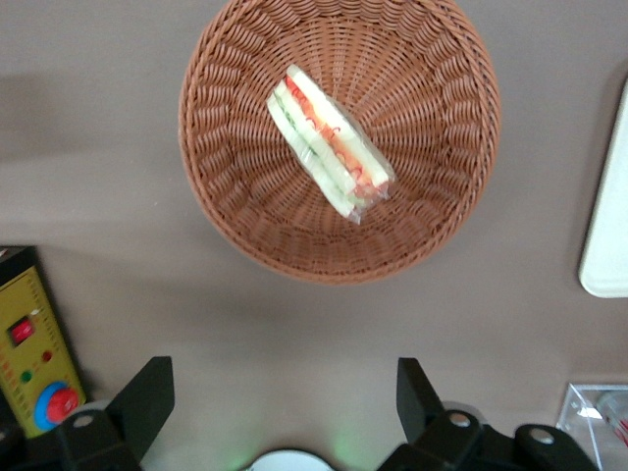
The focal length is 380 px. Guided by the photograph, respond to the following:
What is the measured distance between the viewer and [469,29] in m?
0.302

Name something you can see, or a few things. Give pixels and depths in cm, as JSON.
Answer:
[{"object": "sandwich", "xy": [328, 145], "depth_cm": 30.8}, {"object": "basket", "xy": [235, 196], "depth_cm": 40.7}]

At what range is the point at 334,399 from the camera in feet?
1.824

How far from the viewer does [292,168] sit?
402 mm

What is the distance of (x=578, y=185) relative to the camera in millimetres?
405

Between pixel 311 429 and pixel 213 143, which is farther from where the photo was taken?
pixel 311 429

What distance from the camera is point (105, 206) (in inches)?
17.68

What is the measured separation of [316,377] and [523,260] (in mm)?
312

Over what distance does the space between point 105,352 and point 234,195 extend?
1.085 ft

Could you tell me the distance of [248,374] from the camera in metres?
0.546

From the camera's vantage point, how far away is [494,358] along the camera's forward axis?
50.8 cm

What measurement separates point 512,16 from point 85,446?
430 mm

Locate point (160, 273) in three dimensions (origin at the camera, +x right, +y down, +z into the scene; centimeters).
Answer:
(-19.9, 4.2, 48.3)

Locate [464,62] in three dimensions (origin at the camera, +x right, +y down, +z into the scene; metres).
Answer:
(0.124, -0.150, 0.318)

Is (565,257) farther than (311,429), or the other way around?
(311,429)

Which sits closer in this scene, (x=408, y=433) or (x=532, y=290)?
(x=408, y=433)

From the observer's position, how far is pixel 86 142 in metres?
0.419

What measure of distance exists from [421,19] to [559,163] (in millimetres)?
213
